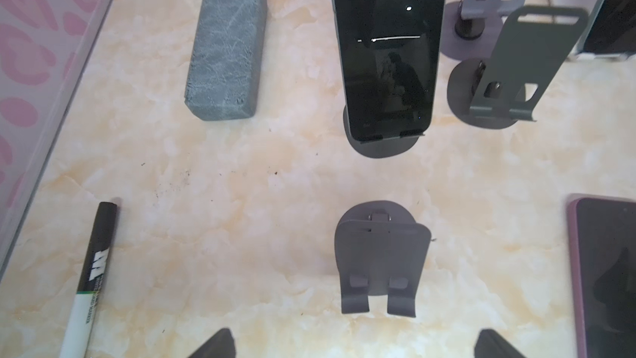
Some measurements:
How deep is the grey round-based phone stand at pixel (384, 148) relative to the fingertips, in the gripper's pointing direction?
~19.8 centimetres.
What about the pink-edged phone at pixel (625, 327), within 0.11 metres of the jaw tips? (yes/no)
No.
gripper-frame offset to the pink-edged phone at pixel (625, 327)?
Right 22.4 centimetres; down 9.6 centimetres; forward 8.0 centimetres.
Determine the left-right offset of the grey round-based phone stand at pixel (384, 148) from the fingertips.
Right 3.1 centimetres.
